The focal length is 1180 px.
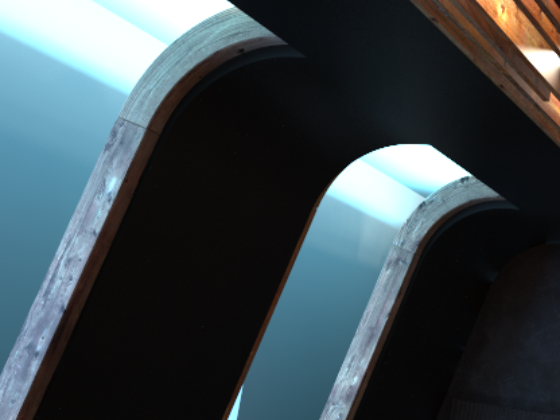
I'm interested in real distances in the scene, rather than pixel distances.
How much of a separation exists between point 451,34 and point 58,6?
308 cm

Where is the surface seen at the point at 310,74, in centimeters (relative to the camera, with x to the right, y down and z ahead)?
(14, -62, 533)

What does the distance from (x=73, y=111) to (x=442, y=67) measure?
2.56 metres

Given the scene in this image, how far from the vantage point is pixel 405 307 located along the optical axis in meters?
8.22

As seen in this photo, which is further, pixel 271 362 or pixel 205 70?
pixel 271 362

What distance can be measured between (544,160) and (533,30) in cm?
223

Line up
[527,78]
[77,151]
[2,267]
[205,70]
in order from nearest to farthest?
[527,78]
[205,70]
[2,267]
[77,151]

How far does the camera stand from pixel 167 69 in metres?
5.24

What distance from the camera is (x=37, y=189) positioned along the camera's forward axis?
644cm

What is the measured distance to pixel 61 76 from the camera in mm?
6510

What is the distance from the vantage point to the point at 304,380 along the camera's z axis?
31.0 feet

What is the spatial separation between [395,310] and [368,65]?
11.2 ft

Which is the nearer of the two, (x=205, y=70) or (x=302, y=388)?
(x=205, y=70)

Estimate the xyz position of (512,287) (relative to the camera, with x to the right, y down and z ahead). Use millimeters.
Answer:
(1855, 613, 9433)

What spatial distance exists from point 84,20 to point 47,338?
213 cm

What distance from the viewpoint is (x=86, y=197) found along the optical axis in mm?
5295

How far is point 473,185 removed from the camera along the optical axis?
799cm

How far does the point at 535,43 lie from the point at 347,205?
18.9ft

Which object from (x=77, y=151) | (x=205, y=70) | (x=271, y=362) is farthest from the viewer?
(x=271, y=362)

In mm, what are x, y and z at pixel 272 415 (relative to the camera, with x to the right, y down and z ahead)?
(-48, 1518, 9029)

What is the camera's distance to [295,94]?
5602 mm

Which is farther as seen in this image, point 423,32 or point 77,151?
point 77,151

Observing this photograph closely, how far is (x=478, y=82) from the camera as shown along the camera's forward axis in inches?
195
